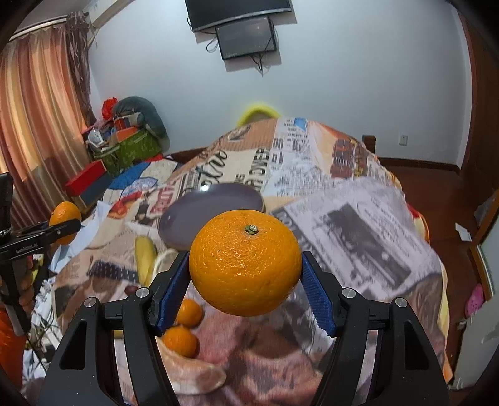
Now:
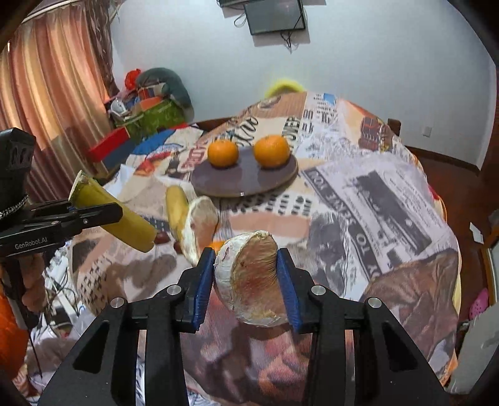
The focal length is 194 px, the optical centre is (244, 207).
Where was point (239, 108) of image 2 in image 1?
[212, 138]
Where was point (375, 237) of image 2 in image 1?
[348, 279]
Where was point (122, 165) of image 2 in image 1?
[98, 202]
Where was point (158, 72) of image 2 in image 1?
[133, 101]
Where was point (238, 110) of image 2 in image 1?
[211, 141]
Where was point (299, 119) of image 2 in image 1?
[269, 150]
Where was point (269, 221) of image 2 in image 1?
hidden
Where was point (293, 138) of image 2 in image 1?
[262, 172]
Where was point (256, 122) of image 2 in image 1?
[225, 156]
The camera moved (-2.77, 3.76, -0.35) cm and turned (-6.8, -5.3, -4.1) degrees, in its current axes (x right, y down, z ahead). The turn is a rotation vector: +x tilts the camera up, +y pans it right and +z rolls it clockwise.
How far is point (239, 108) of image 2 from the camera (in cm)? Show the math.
Same point in image 1: (212, 138)
Lens distortion: too large to triangulate
Estimated depth ≈ 151.1 cm
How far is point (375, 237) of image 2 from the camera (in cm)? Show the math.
Same point in image 1: (348, 279)
Lens distortion: too large to triangulate
Estimated depth ≈ 20.9 cm
